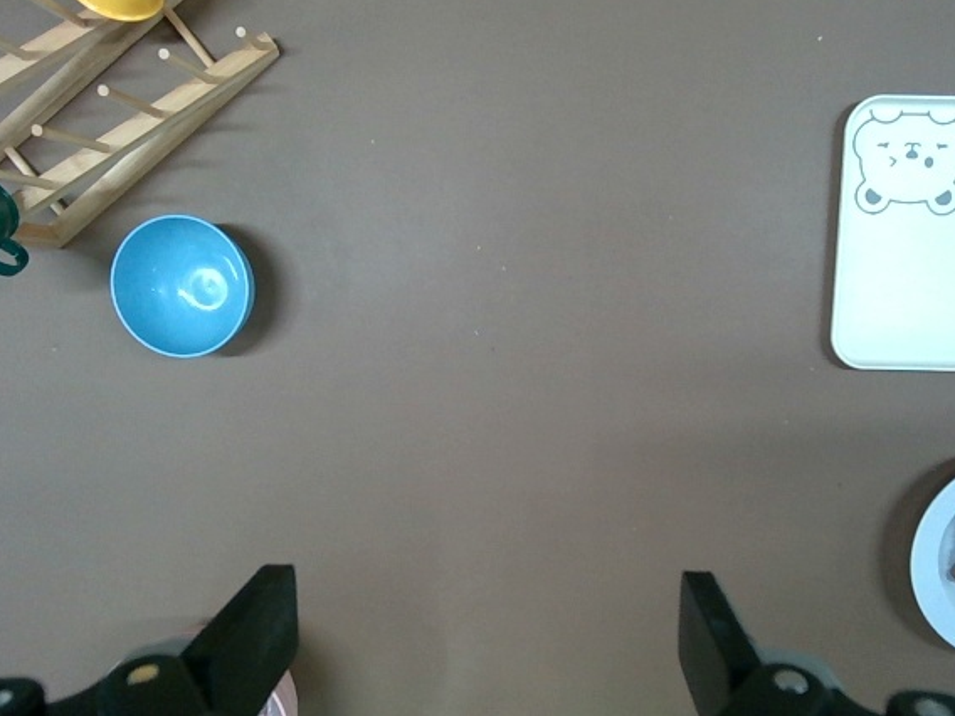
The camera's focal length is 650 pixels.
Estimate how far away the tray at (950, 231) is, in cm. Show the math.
Real span ~ 26.6 cm
Edges: (947, 369), (951, 98)
Apparent span = sqrt((951 - 947)**2 + (369 - 98)**2) = 271 px
Depth = focal length * real span / apparent span = 650 * 26.6 / 271 = 63.8 cm
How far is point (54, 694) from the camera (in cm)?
72.0
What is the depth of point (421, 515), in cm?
69.0
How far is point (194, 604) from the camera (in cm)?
70.6
